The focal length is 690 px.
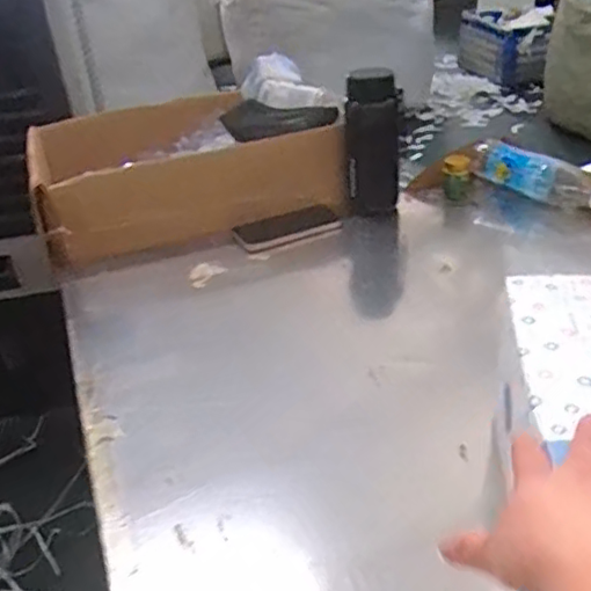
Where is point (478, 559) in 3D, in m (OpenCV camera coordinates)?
(0.103, 0.148, 0.384)

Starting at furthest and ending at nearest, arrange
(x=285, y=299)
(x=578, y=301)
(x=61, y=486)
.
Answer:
(x=61, y=486) > (x=285, y=299) > (x=578, y=301)

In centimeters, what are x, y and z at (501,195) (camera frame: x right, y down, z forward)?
(32.1, -15.7, 107.0)

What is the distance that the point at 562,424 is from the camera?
17.82 inches

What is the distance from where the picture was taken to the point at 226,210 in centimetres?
115.4

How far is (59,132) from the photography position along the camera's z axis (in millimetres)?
1387

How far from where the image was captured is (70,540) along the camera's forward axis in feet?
5.013

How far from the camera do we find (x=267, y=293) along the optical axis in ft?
3.279

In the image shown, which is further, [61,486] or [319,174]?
[61,486]

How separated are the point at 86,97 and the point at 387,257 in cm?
68.8

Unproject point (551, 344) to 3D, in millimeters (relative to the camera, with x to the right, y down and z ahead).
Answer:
(194, 37, 520)

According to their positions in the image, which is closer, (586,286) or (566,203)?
(586,286)

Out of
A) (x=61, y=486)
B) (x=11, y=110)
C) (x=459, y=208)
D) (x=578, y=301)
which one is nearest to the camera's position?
(x=578, y=301)

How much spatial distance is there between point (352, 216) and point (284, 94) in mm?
273

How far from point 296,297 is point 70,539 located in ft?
2.985

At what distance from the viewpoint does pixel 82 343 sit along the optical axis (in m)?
0.862

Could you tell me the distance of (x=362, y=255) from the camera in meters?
1.073

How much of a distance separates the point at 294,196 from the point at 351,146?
0.201 meters

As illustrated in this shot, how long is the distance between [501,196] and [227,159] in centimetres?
43.8

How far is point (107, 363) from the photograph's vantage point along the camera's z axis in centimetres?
82.3

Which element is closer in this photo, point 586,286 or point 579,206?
point 586,286

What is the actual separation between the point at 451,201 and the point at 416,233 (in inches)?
2.95

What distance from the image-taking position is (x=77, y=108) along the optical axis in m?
1.355
